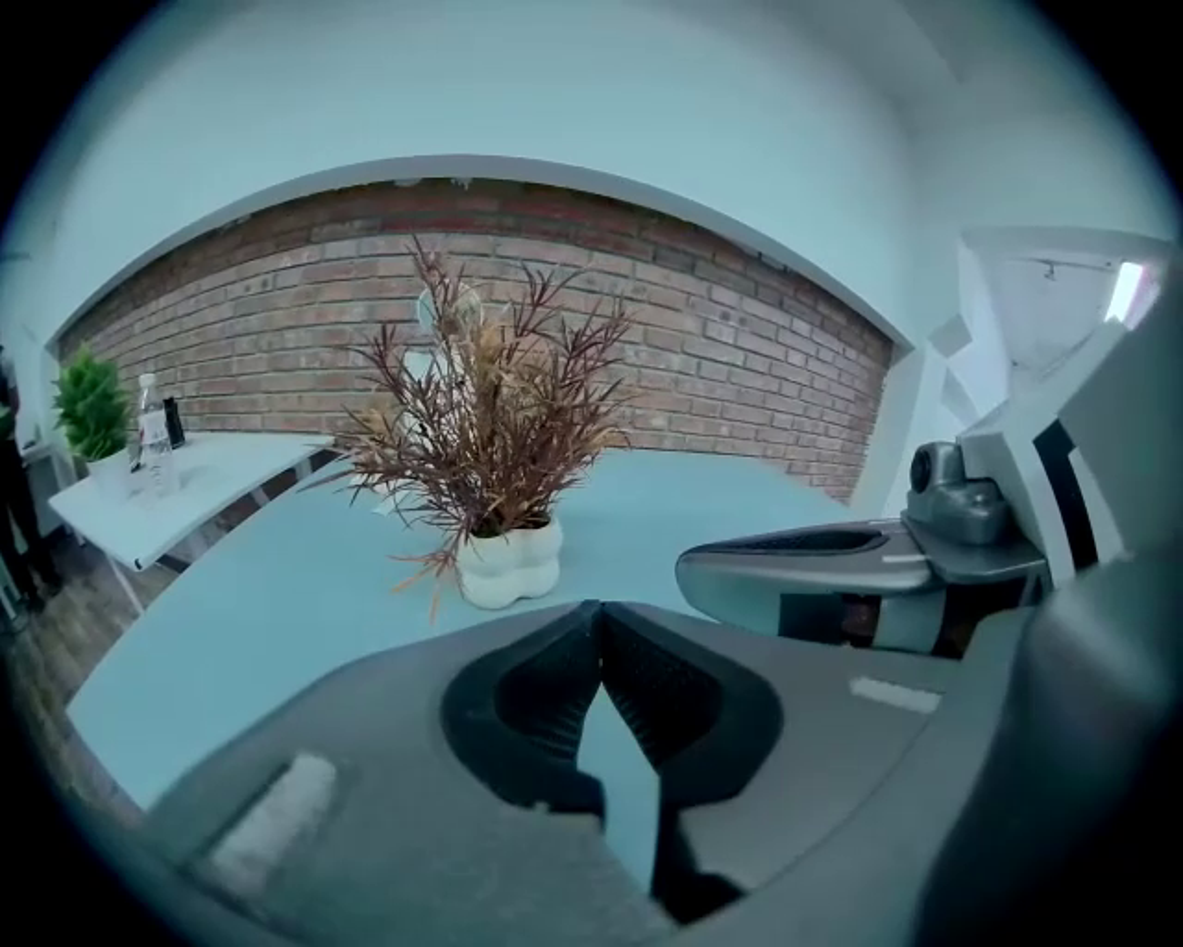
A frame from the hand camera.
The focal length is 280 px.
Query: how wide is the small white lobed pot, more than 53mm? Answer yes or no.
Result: yes
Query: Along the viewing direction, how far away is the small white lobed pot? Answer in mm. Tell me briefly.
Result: In this image, the depth of the small white lobed pot is roughly 213mm.
